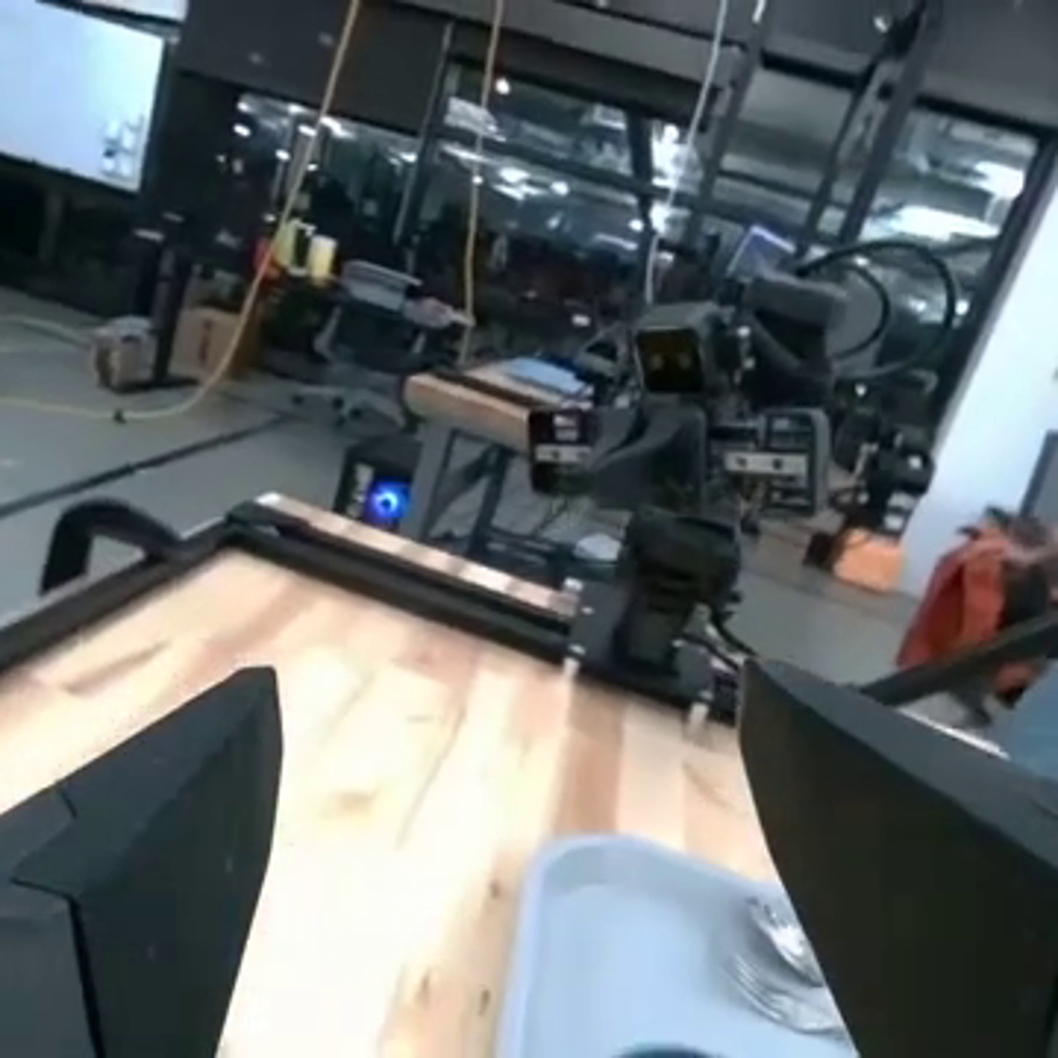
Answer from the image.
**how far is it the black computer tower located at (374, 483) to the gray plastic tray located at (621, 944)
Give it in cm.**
279.4 cm

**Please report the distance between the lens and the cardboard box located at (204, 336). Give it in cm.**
533.4 cm

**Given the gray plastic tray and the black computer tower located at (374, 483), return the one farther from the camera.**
the black computer tower

